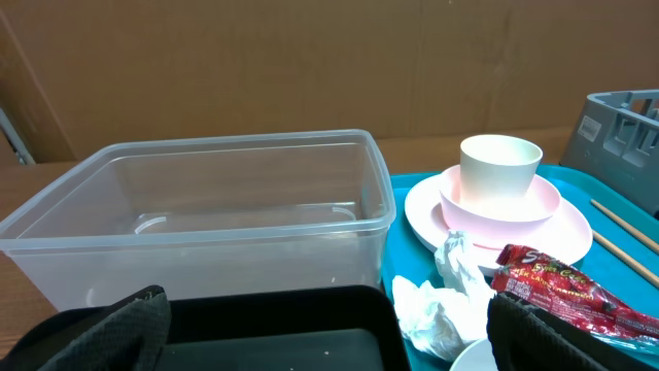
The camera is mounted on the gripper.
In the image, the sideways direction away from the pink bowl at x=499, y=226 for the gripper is left.
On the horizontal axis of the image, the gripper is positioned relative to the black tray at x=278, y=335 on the right.
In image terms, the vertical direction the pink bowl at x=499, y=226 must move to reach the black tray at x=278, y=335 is down.
